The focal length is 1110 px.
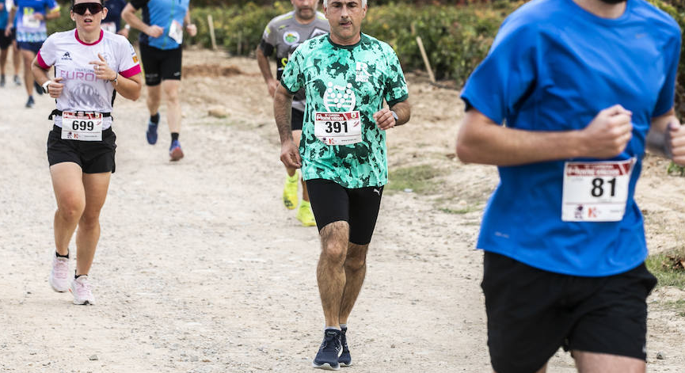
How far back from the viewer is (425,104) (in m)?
16.6

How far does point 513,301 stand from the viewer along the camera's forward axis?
3351 millimetres

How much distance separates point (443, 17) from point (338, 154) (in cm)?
1316

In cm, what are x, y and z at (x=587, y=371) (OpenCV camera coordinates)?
(72, 54, 327)

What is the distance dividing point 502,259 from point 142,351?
349cm

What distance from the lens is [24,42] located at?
16555 mm

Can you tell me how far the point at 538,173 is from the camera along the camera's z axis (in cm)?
329

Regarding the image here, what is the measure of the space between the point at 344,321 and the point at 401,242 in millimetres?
3307

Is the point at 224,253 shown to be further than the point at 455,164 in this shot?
No

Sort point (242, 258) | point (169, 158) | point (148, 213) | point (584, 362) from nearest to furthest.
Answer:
1. point (584, 362)
2. point (242, 258)
3. point (148, 213)
4. point (169, 158)

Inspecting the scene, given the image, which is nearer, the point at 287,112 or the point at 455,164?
the point at 287,112

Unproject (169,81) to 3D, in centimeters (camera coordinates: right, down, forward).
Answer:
(-198, -120, 1266)

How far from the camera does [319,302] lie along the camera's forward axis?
7.54 metres

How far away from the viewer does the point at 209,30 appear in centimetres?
2506

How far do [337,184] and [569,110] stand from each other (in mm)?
2751

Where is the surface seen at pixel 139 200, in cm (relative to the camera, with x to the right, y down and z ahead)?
(-203, 14, 1113)

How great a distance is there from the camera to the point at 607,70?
3.23m

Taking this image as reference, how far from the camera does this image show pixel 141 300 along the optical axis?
298 inches

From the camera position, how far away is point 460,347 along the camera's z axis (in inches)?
257

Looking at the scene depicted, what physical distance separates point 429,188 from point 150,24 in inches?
149

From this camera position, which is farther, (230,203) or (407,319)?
(230,203)

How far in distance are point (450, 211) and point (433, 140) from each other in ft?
12.6

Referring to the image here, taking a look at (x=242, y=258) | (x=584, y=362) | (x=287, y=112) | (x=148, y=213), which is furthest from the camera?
(x=148, y=213)
